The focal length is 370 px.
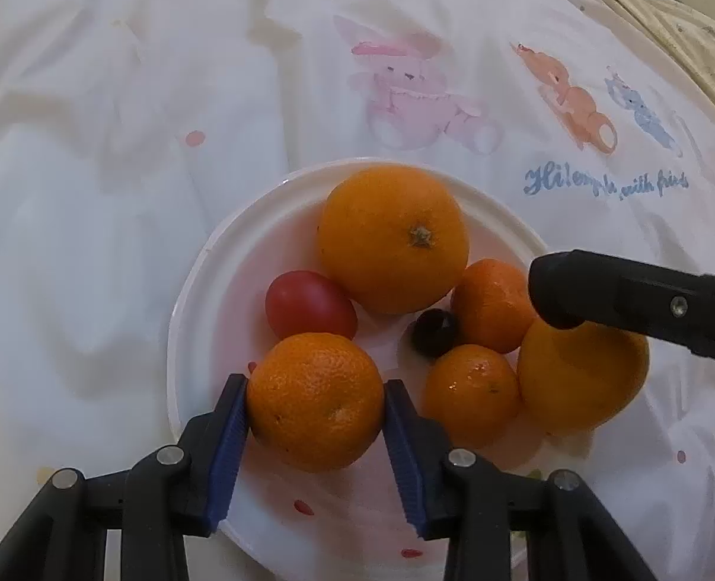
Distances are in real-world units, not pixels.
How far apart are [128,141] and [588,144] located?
0.341 meters

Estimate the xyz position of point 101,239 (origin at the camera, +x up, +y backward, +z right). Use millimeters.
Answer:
(24, -135, -116)

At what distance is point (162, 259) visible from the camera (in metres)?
0.138

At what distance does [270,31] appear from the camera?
21.3 centimetres

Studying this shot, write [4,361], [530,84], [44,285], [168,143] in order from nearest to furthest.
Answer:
[4,361]
[44,285]
[168,143]
[530,84]

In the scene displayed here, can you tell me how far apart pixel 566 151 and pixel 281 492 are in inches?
10.48

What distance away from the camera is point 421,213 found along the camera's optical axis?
131 mm

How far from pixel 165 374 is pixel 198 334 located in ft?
0.068

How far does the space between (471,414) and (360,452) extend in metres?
0.048

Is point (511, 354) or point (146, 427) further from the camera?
point (511, 354)

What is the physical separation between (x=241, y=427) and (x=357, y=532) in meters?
0.070

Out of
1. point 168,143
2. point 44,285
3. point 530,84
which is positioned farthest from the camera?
point 530,84

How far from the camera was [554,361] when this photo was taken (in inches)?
4.82

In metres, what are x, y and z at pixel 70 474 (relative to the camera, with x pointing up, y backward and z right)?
(-0.042, -0.055, -0.063)

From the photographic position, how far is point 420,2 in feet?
0.900

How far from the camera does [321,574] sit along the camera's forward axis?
9.8cm

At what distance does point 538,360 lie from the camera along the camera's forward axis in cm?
12.9

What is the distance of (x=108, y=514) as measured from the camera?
54mm

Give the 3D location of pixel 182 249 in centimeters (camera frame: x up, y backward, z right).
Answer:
(1.8, -14.1, -7.4)

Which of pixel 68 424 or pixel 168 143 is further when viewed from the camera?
pixel 168 143

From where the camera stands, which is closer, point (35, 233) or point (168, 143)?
point (35, 233)

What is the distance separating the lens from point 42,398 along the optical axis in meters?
0.098

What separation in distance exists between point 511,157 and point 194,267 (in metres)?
0.201
